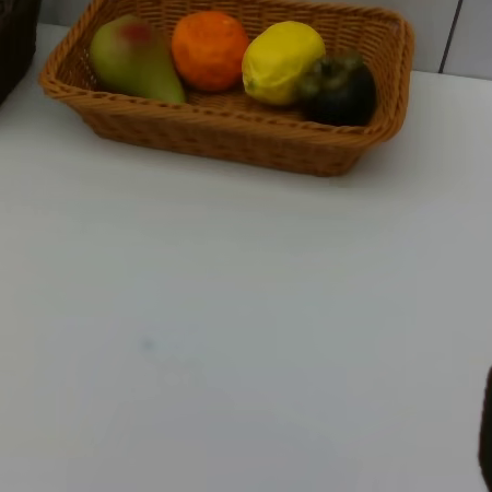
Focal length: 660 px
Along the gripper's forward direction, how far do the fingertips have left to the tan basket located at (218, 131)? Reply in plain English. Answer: 16.3 inches ahead.
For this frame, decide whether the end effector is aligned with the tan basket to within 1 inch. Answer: No.
